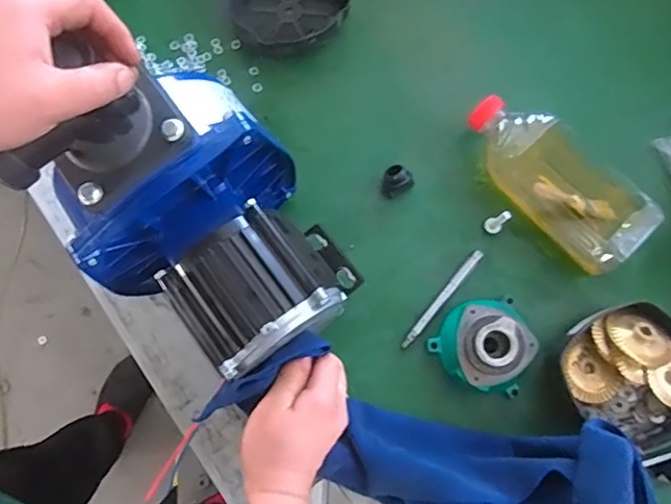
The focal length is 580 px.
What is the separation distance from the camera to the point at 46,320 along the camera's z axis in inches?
53.54

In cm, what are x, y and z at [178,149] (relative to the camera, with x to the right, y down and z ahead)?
(-12.1, -7.9, 44.6)

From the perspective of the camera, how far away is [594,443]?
1.743 ft

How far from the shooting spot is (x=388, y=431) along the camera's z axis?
0.590m

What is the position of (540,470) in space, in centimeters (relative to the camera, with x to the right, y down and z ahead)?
(18.9, 20.0, 53.7)

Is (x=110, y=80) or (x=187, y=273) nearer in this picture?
(x=110, y=80)

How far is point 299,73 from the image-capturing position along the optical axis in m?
0.690

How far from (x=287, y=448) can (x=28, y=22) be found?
0.348 metres

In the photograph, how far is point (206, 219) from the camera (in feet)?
1.709

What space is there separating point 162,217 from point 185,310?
0.279 feet

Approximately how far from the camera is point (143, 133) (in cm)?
43.3

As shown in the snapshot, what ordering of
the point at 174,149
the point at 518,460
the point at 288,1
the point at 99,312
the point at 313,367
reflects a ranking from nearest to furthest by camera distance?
the point at 174,149 → the point at 313,367 → the point at 518,460 → the point at 288,1 → the point at 99,312

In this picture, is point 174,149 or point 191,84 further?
point 191,84

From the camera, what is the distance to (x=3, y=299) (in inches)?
53.40

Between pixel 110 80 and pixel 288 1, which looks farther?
pixel 288 1

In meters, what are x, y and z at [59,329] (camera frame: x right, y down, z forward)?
(-0.651, 0.183, 1.360)

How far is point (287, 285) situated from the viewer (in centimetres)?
47.3

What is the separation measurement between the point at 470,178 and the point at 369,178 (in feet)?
0.378

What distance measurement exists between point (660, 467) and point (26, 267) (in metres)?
1.324

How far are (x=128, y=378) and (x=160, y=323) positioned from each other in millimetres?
747

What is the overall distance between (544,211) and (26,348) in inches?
48.15

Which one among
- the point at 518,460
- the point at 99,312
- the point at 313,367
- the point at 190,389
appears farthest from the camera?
the point at 99,312

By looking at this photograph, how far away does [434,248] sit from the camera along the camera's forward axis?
0.649 m
